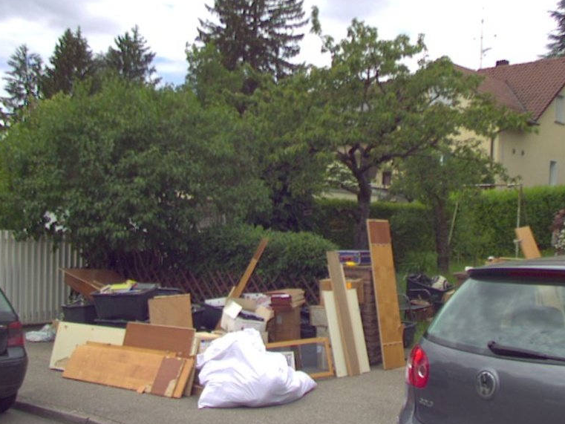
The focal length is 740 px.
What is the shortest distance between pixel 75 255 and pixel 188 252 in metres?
2.83

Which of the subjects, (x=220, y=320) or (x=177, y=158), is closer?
(x=220, y=320)

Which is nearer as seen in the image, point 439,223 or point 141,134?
point 141,134

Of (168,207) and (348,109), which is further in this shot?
(348,109)

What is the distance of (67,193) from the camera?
1068cm

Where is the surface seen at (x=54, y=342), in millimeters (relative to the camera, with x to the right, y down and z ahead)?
(-2741, 1525, 8708)

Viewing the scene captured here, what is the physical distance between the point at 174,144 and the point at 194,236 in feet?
4.51

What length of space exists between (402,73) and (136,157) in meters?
7.13

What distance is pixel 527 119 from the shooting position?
40.1 feet

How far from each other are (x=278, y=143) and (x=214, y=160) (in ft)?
9.07

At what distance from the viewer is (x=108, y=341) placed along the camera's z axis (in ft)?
26.9

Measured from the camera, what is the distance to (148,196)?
9.91 meters

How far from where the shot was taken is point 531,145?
36573 millimetres

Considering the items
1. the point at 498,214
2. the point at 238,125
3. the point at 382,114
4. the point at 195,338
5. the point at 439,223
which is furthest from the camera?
the point at 498,214

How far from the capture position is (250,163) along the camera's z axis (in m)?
11.5

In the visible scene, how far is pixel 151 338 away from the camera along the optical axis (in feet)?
25.5

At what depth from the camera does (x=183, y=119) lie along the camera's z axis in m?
10.6

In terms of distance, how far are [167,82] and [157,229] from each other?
2.72 metres

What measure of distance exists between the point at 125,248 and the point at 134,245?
1700 millimetres

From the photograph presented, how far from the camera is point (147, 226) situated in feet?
33.2

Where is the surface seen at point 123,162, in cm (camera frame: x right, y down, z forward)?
(-215, -65, 990)

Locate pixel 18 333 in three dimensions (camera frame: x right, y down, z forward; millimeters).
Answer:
(-2434, 1080, 6641)

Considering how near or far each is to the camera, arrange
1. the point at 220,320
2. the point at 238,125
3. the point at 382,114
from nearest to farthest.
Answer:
the point at 220,320
the point at 238,125
the point at 382,114
